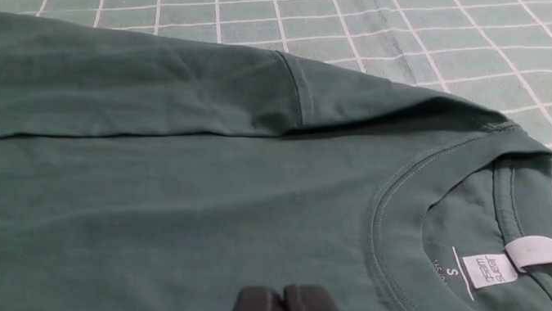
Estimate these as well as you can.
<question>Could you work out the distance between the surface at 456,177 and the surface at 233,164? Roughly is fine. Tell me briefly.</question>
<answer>The distance of the surface at 456,177 from the surface at 233,164 is about 5 inches.</answer>
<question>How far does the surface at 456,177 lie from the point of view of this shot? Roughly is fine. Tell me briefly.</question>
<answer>The z-distance from the camera to the surface at 456,177 is 15 inches.</answer>
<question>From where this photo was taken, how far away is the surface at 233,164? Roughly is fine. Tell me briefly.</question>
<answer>The surface at 233,164 sits 16 inches from the camera.</answer>
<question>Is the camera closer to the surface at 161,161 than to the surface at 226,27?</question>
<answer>Yes.</answer>
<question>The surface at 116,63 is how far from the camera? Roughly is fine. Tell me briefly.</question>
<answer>The surface at 116,63 sits 19 inches from the camera.</answer>
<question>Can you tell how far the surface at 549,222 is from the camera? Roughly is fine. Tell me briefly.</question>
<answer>Along the camera's viewing axis, the surface at 549,222 is 14 inches out.</answer>
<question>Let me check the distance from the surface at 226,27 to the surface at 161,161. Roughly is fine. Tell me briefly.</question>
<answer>Straight-line distance, the surface at 226,27 to the surface at 161,161: 7 inches.</answer>
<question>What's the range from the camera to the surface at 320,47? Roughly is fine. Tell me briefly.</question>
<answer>From the lens, the surface at 320,47 is about 21 inches away.</answer>
